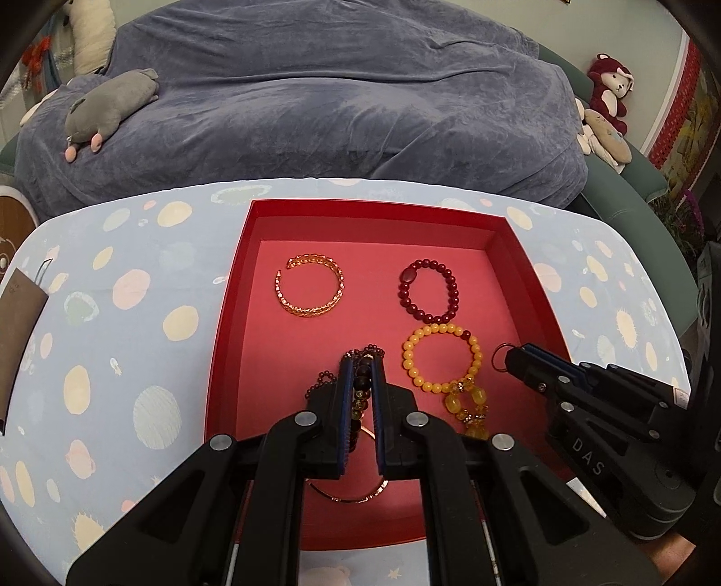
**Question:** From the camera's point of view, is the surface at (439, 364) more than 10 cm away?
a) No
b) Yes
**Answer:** b)

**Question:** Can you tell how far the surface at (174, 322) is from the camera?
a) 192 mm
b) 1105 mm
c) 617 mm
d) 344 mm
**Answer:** a)

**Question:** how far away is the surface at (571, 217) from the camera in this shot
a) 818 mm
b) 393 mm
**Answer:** b)

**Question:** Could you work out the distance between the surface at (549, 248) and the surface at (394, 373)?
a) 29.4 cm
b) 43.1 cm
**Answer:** a)

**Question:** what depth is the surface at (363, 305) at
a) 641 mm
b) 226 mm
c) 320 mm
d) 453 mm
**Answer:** b)

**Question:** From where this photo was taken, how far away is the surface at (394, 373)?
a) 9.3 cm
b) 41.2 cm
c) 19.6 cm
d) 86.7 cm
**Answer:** c)

